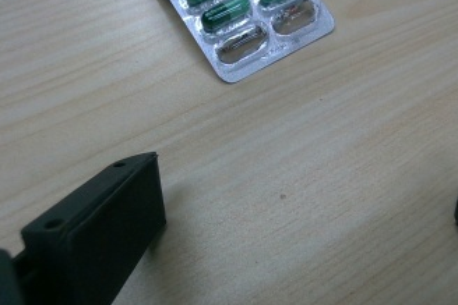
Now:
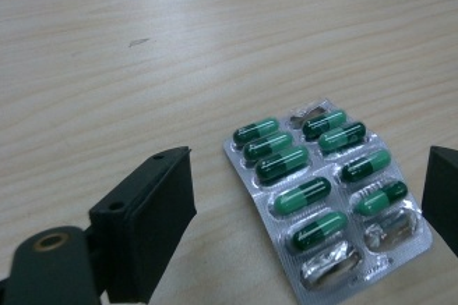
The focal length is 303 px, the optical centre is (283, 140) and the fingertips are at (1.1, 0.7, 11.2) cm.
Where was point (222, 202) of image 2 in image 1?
[150, 22]
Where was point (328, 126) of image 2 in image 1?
out of view
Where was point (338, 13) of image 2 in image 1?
out of view
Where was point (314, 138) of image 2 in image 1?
out of view
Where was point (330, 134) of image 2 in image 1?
out of view
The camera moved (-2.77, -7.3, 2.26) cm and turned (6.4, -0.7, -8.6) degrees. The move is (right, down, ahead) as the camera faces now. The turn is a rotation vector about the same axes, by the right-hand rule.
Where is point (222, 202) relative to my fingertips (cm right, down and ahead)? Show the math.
In image 1: (150, 22)
Lens distortion: small
Corrected for the turn = (150, 22) rotated by (-6.4, 0.7, 8.6) degrees = (175, 43)
Parallax in y = 43 - 202 = -159 px
Pixels from centre = 43 - 140 = -97 px
Depth = (focal length × move down - pixels from centre × move ahead) / parallax = (303 × (-7.3) - (-97) × 2.26) / (-159) = (-2211.9 - (-219.22)) / (-159) = -1992.68 / (-159) = 12.5 cm
Right of the camera = (x - centre x) × depth / focal length = (222 - 283) × 12.5 / 303 = -2.5 cm
Down from the camera = (y - centre y) × depth / focal length = (202 - 140) × 12.5 / 303 = 2.6 cm
From the fingertips = (right, down, depth) - fingertips = (-2.5, 2.6, 12.5) - (1.1, 0.7, 11.2) = (-3.6, 1.9, 1.3) cm
Between the fingers? no
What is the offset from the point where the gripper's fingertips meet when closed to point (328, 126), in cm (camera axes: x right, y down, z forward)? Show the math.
In image 1: out of view, so can't triangulate
Estimated depth ≈ 13.2 cm
Right of the camera = (x - centre x) × depth / focal length = (328 - 283) × 13.2 / 303 = 2.0 cm
Down from the camera = (y - centre y) × depth / focal length = (126 - 140) × 13.2 / 303 = -0.6 cm
From the fingertips = (right, down, depth) - fingertips = (2.0, -0.6, 13.2) - (1.1, 0.7, 11.2) = (0.9, -1.3, 2.0) cm
Between the fingers? no
